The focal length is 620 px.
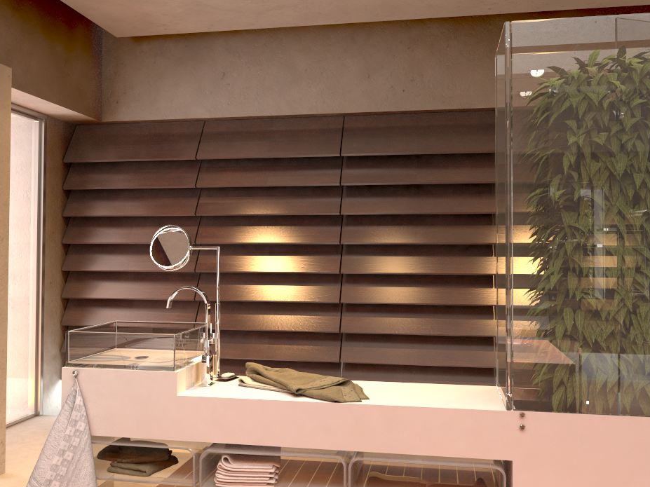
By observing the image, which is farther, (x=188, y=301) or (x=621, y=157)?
(x=188, y=301)

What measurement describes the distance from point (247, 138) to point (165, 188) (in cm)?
68

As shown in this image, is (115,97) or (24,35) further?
(115,97)

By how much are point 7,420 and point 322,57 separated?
304 centimetres

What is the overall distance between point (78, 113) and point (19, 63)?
63 cm

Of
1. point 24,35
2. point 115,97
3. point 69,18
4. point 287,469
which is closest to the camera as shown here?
point 287,469

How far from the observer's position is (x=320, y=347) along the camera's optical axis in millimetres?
4042

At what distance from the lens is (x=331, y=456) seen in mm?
2004

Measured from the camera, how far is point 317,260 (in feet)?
13.3

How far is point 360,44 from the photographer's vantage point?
4.05 meters

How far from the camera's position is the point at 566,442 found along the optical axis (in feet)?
6.13

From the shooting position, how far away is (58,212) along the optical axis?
4.32m

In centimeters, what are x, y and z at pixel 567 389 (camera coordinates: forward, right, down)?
(187, 73, 44)

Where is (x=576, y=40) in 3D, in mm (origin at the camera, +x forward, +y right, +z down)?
(1875, 765, -618)

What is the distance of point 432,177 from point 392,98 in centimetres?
59

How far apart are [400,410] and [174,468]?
868 mm

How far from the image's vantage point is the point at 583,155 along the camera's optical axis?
6.12ft

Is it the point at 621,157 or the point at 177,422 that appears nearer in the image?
the point at 621,157

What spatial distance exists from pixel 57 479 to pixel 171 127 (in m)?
2.78

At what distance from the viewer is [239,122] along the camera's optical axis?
4268 mm

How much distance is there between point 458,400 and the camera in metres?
2.03

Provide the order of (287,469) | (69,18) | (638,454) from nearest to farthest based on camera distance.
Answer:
1. (638,454)
2. (287,469)
3. (69,18)

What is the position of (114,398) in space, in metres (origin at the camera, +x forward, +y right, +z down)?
(2.14, -0.72, 0.53)
